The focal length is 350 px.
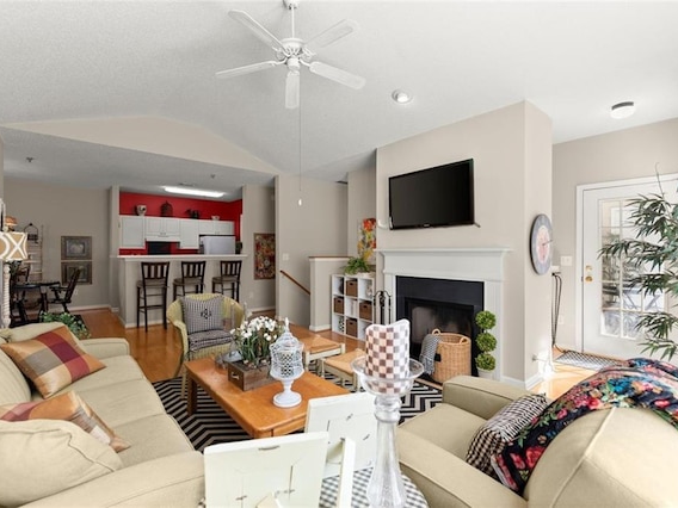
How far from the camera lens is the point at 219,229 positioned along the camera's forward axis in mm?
8187

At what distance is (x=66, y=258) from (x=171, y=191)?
2355mm

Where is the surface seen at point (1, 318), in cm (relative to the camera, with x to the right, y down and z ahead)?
(-344, 66, 352)

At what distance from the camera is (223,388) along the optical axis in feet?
6.88

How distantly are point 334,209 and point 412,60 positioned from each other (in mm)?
3664

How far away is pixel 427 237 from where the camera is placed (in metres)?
3.82

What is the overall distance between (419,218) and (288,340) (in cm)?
240

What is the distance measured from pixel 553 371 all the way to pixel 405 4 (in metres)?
3.48

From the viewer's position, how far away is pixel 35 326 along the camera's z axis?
89.7 inches

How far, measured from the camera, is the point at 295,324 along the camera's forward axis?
5.70 meters

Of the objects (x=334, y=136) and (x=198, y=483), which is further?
(x=334, y=136)

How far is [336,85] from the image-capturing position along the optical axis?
3254 mm

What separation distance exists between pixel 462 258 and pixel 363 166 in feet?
7.76

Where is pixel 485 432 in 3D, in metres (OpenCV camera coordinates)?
(0.50, 0.61, 1.18)

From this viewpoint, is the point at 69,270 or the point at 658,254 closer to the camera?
the point at 658,254

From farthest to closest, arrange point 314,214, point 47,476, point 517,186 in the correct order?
1. point 314,214
2. point 517,186
3. point 47,476

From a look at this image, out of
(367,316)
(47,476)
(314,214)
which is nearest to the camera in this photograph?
(47,476)

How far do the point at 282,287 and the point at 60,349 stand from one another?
145 inches

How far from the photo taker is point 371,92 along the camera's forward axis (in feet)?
10.7

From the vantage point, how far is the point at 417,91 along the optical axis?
315cm

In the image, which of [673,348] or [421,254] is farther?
[421,254]

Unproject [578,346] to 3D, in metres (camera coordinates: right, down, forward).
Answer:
(2.80, 1.08, 4.05)

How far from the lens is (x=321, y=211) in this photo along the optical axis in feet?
20.1
